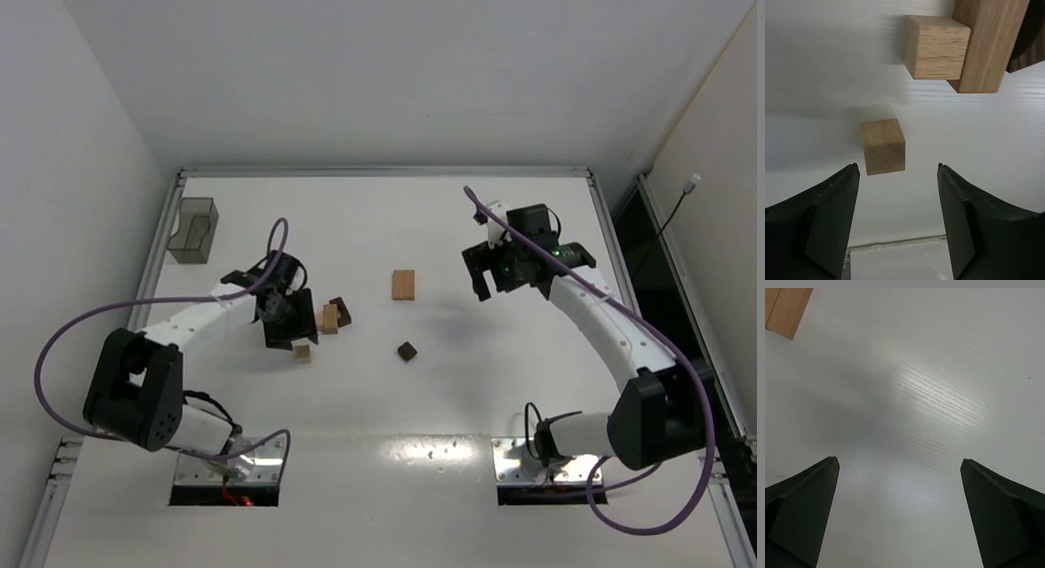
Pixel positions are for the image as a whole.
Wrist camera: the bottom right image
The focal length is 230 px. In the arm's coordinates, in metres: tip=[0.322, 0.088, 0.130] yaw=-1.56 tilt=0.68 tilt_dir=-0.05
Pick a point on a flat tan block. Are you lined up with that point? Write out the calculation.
Flat tan block: at (777, 308)
Going straight down, the gripper lands at: (893, 428)
Offset right in the picture ≈ -0.123 m
Offset up in the picture ≈ 0.134 m
Picture right, in the arm's axes = (cos(yaw), sin(yaw)) = (cos(-1.56), sin(-1.56)) = (0.011, -1.000)
Picture up, in the arm's axes = (-sin(yaw), cos(yaw)) = (1.000, 0.011)
Move = offset right × picture right + offset up × picture up = -0.123 × (0.011, -1.000) + 0.134 × (1.000, 0.011) = (0.133, 0.124) m
New position = tip + move = (0.322, 0.088) + (0.133, 0.124) = (0.455, 0.212) m
Length of the move = √(0.133² + 0.124²) = 0.182 m
Lined up (within 0.02 m)? 0.182 ≥ 0.02, so no
